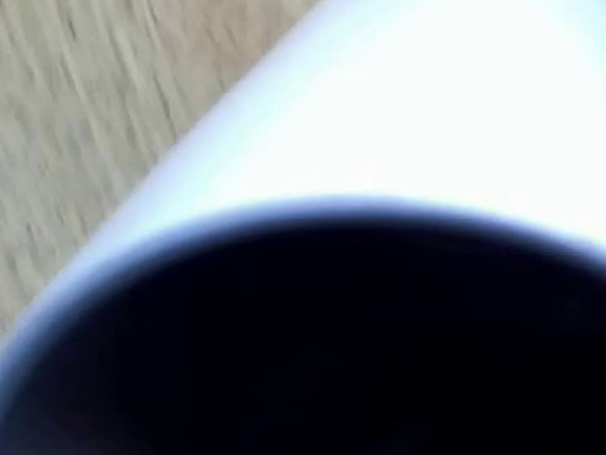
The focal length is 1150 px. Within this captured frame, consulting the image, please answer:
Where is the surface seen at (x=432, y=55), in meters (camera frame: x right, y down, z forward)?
(0.014, -0.018, 0.121)

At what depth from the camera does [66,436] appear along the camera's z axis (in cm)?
12.4

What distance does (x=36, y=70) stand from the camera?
273 mm

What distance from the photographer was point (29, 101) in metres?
0.28

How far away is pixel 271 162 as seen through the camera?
99mm

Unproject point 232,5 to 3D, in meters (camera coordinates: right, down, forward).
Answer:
(-0.016, -0.050, 0.264)

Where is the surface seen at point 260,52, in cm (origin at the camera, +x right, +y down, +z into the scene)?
(-0.9, -4.0, 26.7)

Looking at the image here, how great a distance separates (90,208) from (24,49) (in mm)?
40

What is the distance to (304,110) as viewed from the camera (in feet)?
0.36

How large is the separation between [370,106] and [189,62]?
0.550 ft

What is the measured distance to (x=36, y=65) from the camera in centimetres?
27.3

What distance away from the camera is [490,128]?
0.334 feet

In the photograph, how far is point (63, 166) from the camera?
281 mm

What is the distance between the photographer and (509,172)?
0.309ft
